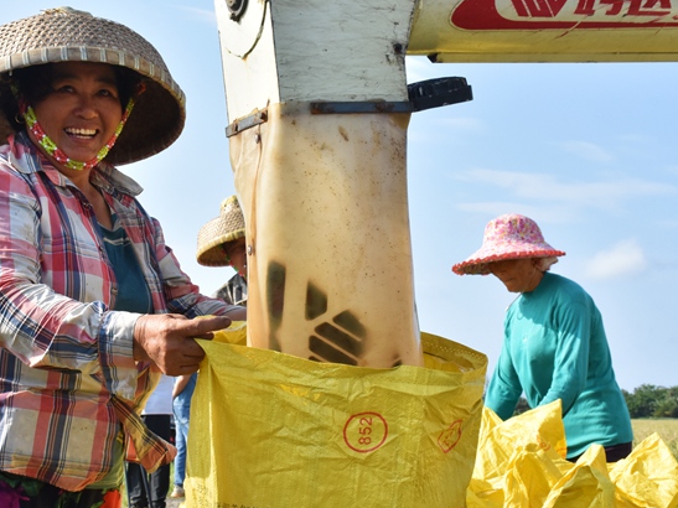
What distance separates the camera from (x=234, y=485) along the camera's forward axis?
1.72m

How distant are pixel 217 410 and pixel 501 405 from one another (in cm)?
323

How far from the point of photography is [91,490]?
2065 mm

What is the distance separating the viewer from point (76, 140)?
209 centimetres

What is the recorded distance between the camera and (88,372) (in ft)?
5.82

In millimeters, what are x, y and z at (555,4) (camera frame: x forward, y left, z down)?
(2058, -477, -548)

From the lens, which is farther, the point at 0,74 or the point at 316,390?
the point at 0,74

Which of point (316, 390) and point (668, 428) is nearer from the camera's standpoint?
point (316, 390)

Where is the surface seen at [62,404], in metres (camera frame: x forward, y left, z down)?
(1.91, 0.58, 0.32)

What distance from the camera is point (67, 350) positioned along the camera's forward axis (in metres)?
1.73

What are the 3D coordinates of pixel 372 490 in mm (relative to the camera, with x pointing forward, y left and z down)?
(1719, -63, 445)

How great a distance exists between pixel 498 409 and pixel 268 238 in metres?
3.18

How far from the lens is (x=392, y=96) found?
74.9 inches

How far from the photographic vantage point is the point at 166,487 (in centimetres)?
659

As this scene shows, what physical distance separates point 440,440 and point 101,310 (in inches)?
28.0

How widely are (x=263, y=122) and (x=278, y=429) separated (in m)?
0.62

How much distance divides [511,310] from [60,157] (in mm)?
3071

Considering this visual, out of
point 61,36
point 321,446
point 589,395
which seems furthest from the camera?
point 589,395

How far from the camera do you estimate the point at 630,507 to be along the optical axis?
313 centimetres

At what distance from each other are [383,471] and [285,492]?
0.19 m

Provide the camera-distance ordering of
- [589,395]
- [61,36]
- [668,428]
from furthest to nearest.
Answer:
[668,428], [589,395], [61,36]

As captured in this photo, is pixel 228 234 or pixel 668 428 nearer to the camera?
pixel 228 234

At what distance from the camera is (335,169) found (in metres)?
1.83
